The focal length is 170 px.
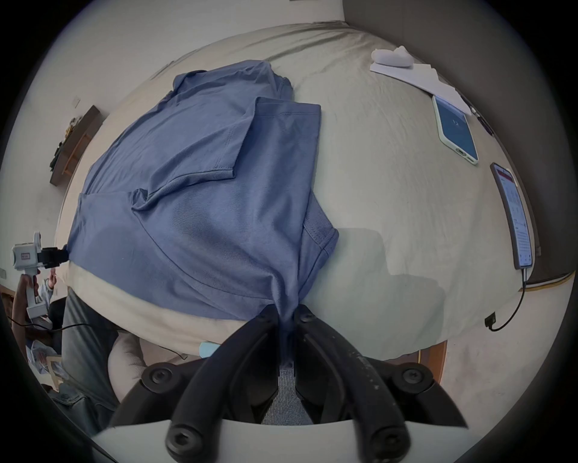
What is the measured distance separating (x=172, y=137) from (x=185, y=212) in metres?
0.140

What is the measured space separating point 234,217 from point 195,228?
0.035 metres

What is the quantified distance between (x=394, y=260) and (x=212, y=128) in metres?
0.238

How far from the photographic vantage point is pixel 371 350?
11.7 centimetres

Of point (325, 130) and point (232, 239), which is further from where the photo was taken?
point (325, 130)

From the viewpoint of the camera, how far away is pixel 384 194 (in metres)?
0.141

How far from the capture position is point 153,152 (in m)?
0.172

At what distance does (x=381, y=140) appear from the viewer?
0.494 ft

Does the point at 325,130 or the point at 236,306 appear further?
the point at 325,130

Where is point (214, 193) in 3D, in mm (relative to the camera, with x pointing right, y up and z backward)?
(-66, 33, -140)

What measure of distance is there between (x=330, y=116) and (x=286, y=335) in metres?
0.217

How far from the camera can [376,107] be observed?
0.166 m

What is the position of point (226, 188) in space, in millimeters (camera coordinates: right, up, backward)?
(-55, 38, -141)

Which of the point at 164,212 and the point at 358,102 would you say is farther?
the point at 358,102

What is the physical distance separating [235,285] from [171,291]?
0.065 metres

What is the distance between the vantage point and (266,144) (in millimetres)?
149

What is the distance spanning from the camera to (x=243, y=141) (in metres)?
0.152

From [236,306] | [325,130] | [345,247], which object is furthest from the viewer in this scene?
[325,130]

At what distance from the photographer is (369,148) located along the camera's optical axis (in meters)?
0.151

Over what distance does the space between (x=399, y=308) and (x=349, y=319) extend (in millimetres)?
48

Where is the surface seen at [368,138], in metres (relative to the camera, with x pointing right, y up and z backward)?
(0.085, 0.100, -0.154)

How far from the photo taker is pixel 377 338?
0.118m

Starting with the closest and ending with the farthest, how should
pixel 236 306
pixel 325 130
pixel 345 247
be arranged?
1. pixel 236 306
2. pixel 345 247
3. pixel 325 130
